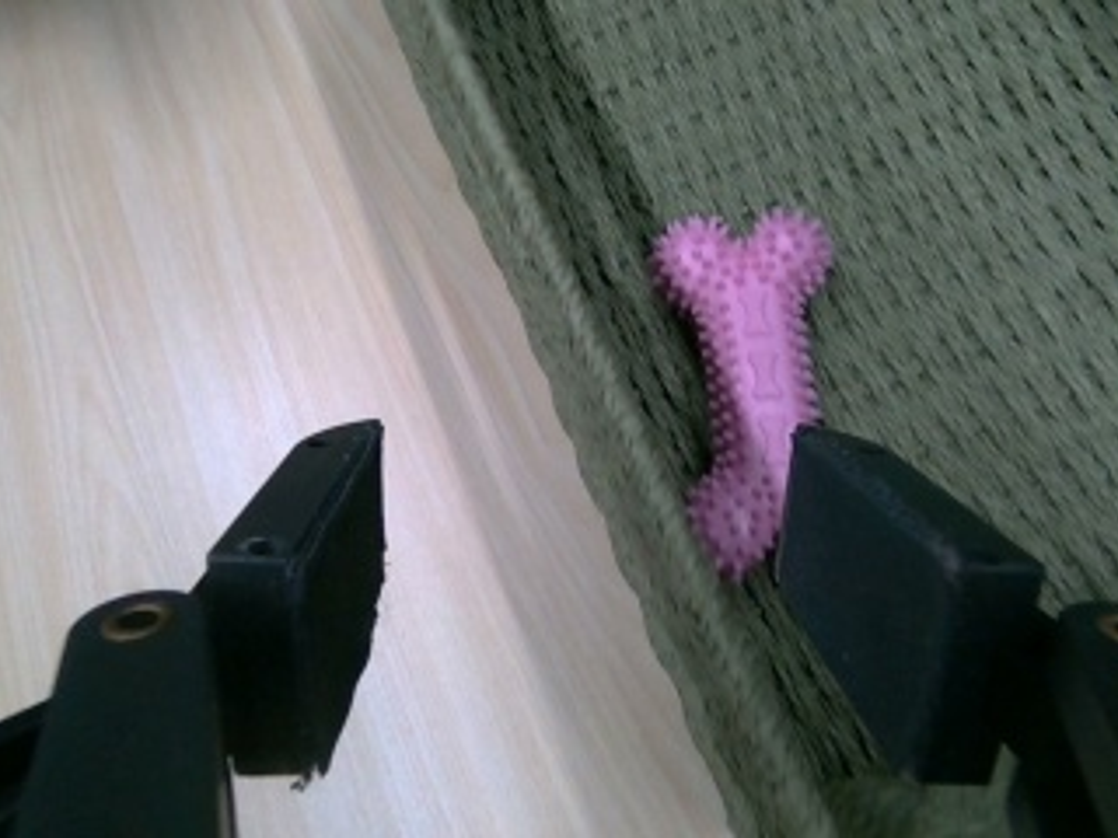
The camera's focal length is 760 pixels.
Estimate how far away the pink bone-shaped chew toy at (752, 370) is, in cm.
24.2
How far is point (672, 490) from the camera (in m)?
0.183
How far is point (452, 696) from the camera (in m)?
0.251
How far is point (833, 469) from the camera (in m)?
0.090
